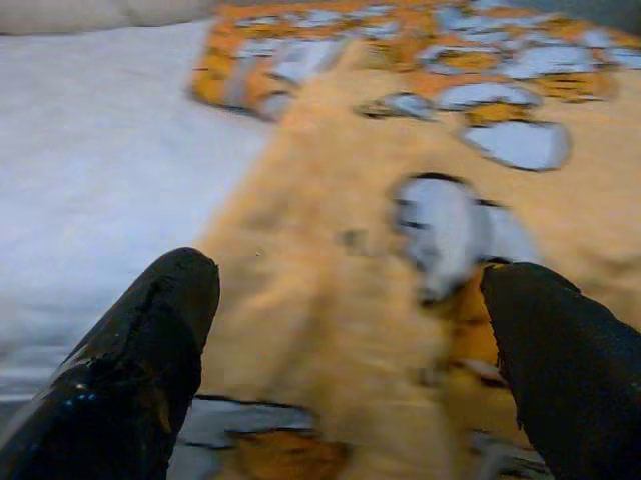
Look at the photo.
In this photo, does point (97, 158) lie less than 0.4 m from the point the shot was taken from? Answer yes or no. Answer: No
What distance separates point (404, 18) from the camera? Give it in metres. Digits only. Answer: 1.066
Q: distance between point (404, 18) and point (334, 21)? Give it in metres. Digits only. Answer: 0.182
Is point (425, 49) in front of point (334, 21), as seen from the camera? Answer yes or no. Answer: Yes
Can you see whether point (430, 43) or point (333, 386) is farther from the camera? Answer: point (430, 43)
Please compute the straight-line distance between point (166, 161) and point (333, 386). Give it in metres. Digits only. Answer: 0.352
